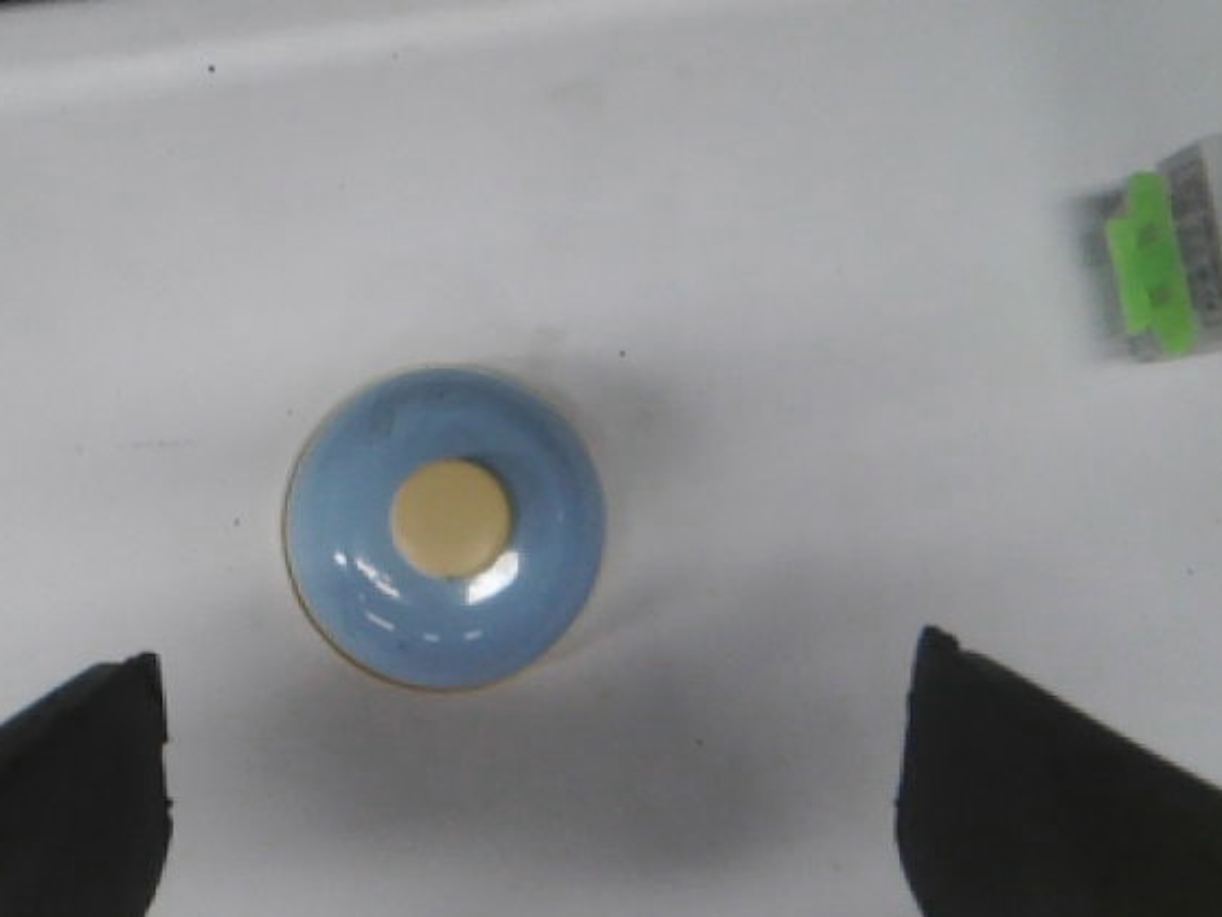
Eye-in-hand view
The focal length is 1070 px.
How far from the camera would you say the bell is in mm? Leave out the unit.
=> 186
Is the breadth of the bell smaller than 30 mm? (Y/N)
=> N.
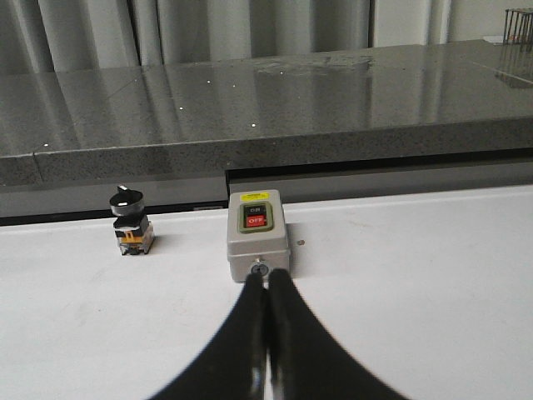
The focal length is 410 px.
How far from the camera would you say the black-knobbed selector switch is in mm? Leave out the unit.
=> 432
